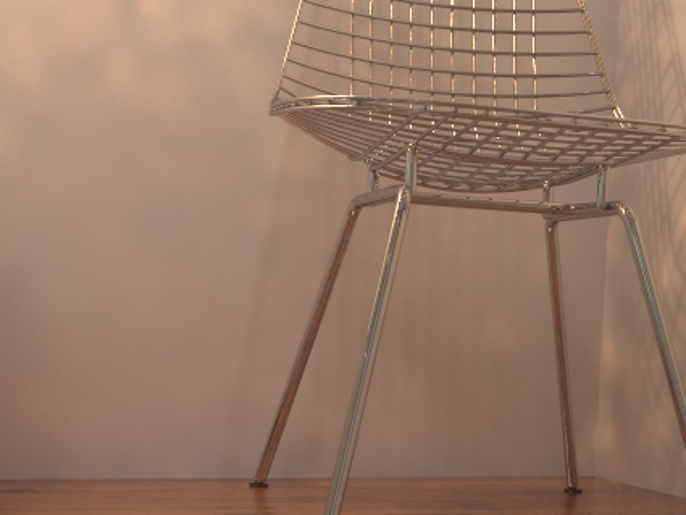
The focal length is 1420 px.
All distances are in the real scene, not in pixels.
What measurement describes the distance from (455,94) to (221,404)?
534mm

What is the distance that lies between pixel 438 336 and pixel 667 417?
354 mm

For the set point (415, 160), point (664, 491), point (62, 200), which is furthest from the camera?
point (664, 491)

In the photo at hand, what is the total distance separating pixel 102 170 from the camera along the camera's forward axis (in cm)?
191

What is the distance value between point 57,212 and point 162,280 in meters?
0.16

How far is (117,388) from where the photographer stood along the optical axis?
1917mm

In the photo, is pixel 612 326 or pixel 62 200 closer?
pixel 62 200

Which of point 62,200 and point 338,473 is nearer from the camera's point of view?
point 338,473

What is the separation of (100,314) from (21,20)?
15.4 inches

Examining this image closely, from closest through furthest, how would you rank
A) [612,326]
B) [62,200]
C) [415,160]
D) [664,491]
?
1. [415,160]
2. [62,200]
3. [664,491]
4. [612,326]

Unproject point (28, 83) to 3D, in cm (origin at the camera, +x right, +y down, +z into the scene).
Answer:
(-40, -22, 188)

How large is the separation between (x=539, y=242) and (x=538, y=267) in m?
0.04

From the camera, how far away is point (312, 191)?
202 cm

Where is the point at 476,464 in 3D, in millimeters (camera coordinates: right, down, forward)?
(201, 310, 2120)

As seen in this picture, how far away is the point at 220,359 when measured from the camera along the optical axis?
197 cm

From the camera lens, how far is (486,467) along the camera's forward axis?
213 cm

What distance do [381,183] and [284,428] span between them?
38 cm

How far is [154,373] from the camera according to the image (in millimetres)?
1936

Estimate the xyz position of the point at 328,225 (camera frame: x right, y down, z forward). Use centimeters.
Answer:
(-2, -5, 203)

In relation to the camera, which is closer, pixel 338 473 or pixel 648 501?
pixel 338 473

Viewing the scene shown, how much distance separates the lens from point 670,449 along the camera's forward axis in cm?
202

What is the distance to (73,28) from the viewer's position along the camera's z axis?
1.90m

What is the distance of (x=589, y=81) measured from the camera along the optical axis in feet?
7.22
